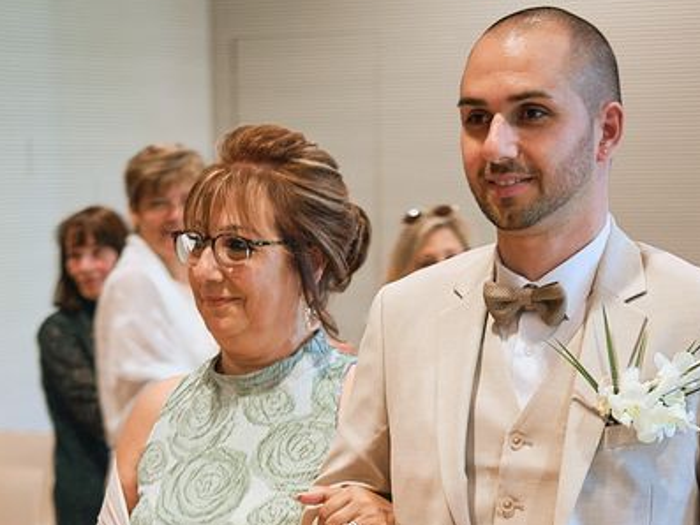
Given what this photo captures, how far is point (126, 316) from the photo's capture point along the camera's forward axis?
14.8 feet

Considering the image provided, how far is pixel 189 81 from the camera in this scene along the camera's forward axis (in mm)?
5662

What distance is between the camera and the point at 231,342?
8.49 feet

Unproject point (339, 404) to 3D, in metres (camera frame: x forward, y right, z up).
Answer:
(2.57, -0.02, -0.24)

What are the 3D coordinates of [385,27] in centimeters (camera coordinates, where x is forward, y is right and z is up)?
(485, 11, 75)

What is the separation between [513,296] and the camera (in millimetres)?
1988

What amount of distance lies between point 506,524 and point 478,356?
0.75 feet

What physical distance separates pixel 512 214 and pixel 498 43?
0.73 ft

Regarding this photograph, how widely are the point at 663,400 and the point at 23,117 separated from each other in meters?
4.70

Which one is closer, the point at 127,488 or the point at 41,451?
the point at 127,488

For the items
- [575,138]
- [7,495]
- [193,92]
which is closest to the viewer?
[575,138]

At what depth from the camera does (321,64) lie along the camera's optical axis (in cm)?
498

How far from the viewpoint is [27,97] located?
6138mm

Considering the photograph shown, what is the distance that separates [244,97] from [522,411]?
3340mm

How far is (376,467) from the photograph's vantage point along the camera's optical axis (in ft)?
6.97

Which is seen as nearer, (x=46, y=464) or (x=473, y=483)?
(x=473, y=483)

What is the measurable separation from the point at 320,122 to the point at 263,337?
2.46 meters

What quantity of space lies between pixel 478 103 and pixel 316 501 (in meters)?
0.60

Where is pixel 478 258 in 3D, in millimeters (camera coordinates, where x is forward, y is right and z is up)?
(2129, 179, 6)

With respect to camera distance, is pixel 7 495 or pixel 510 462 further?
pixel 7 495

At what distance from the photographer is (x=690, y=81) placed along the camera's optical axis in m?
4.26

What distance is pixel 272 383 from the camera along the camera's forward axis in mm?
2607

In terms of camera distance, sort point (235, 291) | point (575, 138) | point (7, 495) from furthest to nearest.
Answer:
point (7, 495), point (235, 291), point (575, 138)
